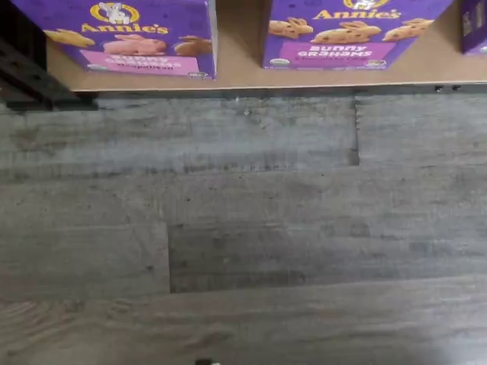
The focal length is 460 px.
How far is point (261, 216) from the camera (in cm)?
56.4
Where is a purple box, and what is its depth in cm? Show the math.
Pixel: (313, 34)
Endpoints: (267, 34), (419, 34)
Size in the image = 419 - 267 = 152 px
True size ~ 13.5 cm
Distance = focal length * true size / size in the image = 460 * 13.5 / 152 = 40.9 cm
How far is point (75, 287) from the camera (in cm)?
55.4
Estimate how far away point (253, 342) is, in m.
0.553
